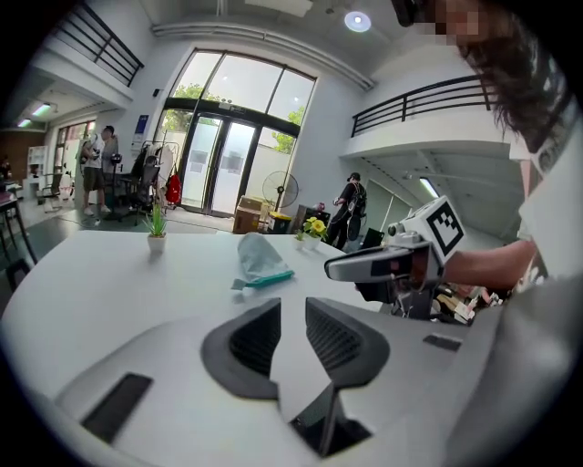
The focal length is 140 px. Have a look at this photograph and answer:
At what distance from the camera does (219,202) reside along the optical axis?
10.008 ft

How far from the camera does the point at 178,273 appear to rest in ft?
0.864

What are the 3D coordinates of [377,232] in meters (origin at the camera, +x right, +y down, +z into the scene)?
(2.654, 0.032, 3.845)

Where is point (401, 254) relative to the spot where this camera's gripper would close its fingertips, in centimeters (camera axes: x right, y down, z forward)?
(12.0, -2.5, 2.5)

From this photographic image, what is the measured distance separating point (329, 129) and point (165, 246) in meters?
3.817

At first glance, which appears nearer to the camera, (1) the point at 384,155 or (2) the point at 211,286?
(2) the point at 211,286

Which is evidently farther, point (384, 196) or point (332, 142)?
point (384, 196)

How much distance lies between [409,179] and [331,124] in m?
2.714

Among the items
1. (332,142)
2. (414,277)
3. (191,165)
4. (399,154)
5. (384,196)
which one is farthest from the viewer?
(384,196)

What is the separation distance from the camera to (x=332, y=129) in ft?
9.417

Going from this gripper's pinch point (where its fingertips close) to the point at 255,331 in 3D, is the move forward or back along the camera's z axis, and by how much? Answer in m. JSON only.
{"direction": "back", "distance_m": 0.039}

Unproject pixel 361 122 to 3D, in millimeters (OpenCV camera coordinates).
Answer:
(1749, -2740, 2705)

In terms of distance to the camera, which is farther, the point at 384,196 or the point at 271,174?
the point at 384,196

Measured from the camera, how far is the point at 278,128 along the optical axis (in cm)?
280.5

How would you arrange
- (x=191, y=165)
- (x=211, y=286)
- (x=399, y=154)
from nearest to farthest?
1. (x=211, y=286)
2. (x=399, y=154)
3. (x=191, y=165)

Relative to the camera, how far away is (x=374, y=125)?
233.0cm

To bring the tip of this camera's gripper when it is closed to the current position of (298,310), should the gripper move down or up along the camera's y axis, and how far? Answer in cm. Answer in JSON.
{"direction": "down", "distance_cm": 12.2}

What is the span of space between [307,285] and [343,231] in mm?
2240

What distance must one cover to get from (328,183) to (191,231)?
314.0cm

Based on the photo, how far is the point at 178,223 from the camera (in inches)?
83.72

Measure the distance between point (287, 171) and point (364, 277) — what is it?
329.8 cm

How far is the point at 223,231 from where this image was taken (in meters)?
2.469

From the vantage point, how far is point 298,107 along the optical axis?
8.993 feet

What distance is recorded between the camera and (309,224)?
649 mm

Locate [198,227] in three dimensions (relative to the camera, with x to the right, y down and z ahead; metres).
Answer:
(-1.748, -0.066, 2.269)

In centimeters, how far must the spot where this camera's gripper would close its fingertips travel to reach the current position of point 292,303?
21.8

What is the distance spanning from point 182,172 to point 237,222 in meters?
1.870
